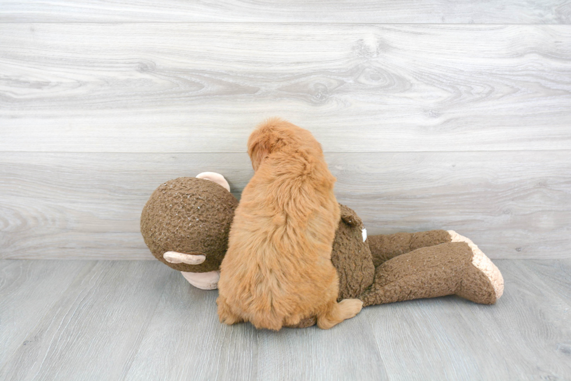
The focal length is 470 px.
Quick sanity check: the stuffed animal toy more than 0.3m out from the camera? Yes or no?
Yes
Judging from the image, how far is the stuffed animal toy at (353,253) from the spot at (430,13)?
About 0.381m.
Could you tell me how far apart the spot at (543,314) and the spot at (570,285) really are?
About 0.115m apart.
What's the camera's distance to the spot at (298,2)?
The camera is 0.707m from the spot at (298,2).
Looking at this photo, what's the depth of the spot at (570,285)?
0.743m, roughly.
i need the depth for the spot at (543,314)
Roughly 0.669m.
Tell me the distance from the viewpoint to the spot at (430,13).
0.710m, roughly.
